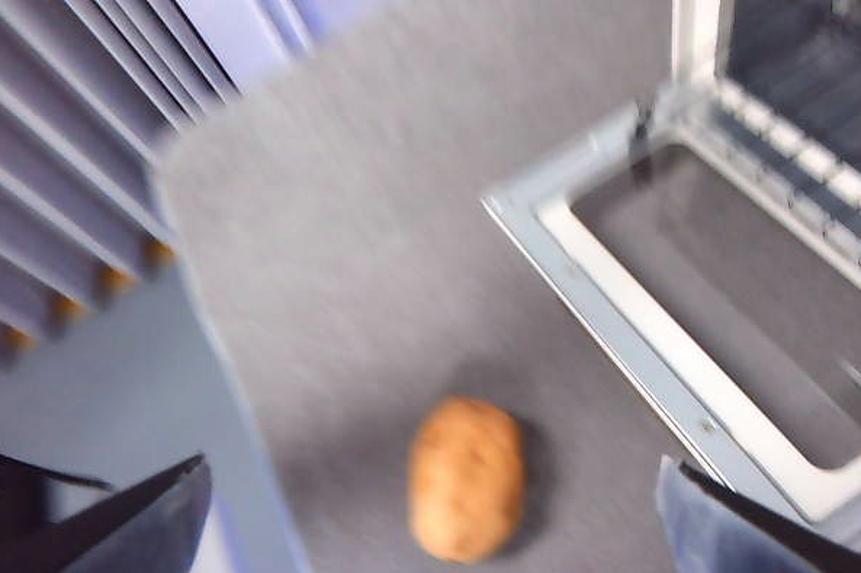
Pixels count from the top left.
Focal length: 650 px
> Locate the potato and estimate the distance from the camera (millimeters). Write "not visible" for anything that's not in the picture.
column 466, row 479, 352 millimetres
